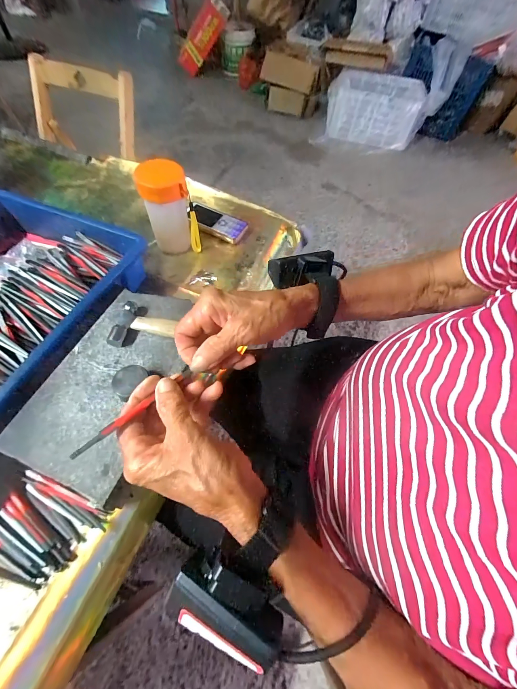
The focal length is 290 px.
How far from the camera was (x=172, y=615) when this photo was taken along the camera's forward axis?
2.135 ft

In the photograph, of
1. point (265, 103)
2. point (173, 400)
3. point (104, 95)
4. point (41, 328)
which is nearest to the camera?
point (173, 400)

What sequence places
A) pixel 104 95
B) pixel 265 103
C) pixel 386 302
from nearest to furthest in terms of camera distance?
1. pixel 386 302
2. pixel 104 95
3. pixel 265 103

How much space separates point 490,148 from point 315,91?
1.130 meters

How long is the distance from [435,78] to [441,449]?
92.13 inches

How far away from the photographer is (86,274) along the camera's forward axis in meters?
0.421

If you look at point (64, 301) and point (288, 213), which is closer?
point (64, 301)

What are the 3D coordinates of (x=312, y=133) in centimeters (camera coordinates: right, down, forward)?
(31.0, -121.8, 169.3)

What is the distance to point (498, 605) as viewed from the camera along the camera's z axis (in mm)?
151

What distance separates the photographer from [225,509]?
184 millimetres

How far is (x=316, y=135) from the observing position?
1.690 meters

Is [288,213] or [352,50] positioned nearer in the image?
[288,213]

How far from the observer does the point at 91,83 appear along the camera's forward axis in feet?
3.045

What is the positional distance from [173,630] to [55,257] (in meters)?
0.795

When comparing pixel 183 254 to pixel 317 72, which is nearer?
pixel 183 254

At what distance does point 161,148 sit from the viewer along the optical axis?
147.4cm

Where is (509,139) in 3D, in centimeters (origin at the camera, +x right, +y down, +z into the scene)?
(154.0, -125.8, 180.4)

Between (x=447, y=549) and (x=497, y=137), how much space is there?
2.535 meters

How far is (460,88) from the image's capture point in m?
1.696

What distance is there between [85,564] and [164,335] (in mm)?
247

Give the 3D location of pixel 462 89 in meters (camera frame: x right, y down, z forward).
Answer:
(1.178, -1.469, 1.696)

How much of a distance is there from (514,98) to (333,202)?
132.0 centimetres

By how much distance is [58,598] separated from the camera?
0.276 meters
